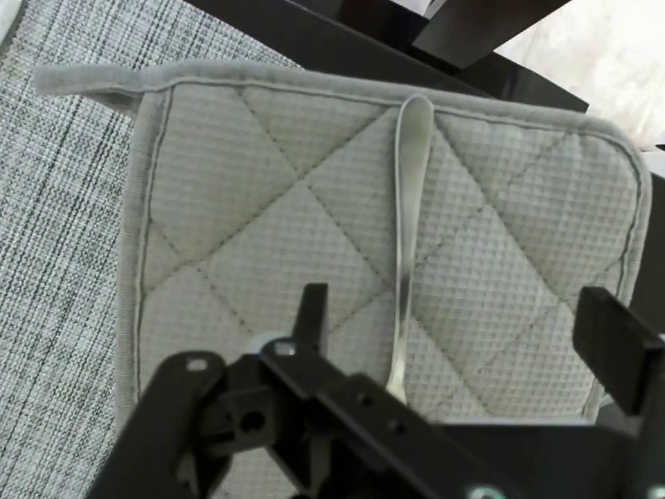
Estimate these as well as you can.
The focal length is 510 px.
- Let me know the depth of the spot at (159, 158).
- 7.2 inches
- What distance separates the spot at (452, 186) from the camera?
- 7.6 inches
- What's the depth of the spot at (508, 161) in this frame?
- 7.6 inches
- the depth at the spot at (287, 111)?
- 7.3 inches
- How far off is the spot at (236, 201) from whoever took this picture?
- 7.3 inches
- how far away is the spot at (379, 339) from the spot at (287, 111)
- 3.7 inches
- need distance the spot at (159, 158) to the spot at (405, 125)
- 3.5 inches
